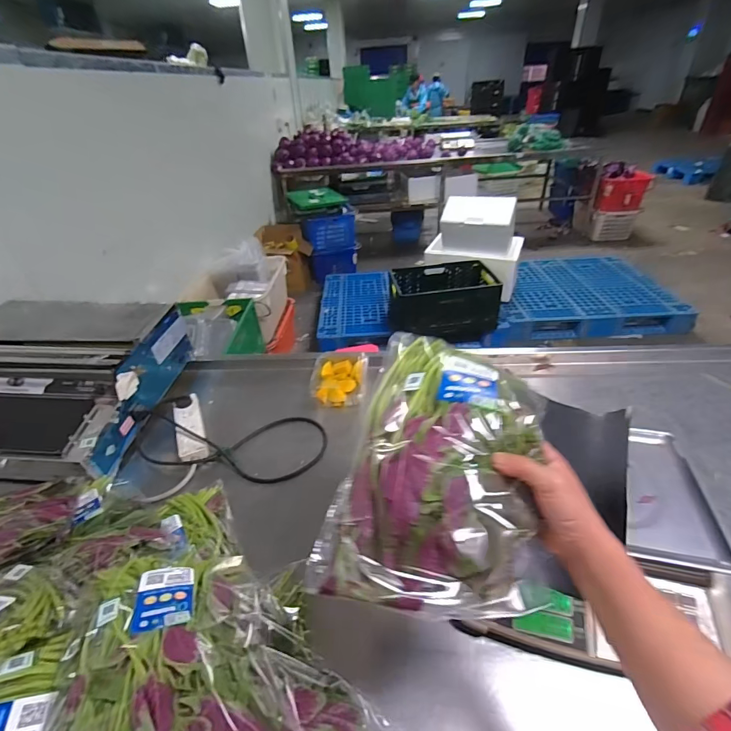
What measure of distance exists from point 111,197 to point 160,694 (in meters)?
1.685

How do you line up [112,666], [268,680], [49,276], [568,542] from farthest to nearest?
1. [49,276]
2. [268,680]
3. [112,666]
4. [568,542]

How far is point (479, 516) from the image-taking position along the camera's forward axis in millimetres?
344

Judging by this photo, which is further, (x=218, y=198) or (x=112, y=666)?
(x=218, y=198)

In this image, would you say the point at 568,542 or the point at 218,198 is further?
the point at 218,198

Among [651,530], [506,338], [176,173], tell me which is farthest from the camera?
[506,338]

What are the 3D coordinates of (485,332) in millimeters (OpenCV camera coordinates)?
(714, -197, 2318)

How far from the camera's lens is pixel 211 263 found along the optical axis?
210.8cm

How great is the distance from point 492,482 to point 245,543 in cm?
52.4

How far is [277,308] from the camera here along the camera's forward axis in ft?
7.095

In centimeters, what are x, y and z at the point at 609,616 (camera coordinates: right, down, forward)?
(20.1, 20.7, 32.2)

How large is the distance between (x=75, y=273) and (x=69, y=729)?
1409mm

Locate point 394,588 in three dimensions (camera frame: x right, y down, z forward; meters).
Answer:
(0.024, 0.188, 0.330)

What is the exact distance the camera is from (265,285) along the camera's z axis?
206.1 centimetres

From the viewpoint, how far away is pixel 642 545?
528mm

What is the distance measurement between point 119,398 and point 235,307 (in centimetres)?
118.1

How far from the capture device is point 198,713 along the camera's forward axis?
0.350 metres

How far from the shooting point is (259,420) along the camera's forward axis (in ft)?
3.277

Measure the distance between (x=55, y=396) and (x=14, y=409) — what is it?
0.068 metres

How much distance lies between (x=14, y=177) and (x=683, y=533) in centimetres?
177.2

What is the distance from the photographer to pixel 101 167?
1.472 metres

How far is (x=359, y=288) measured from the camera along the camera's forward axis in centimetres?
290.9

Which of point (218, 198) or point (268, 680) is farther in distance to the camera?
point (218, 198)
